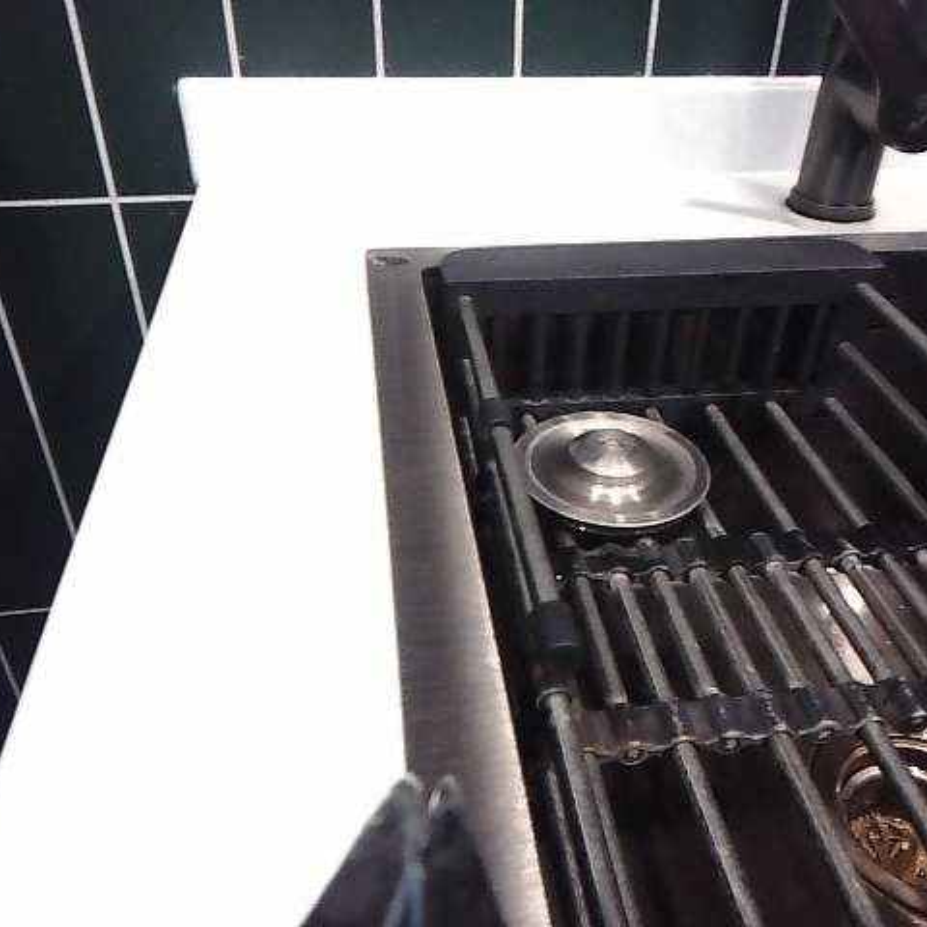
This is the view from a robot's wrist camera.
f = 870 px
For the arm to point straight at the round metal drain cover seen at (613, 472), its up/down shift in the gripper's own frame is 10.1 centimetres down.
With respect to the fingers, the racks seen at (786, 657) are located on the right.
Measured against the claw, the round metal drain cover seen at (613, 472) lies right.
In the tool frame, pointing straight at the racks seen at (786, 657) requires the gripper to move down.
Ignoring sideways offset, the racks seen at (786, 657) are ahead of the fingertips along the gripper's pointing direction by 17.1 centimetres.
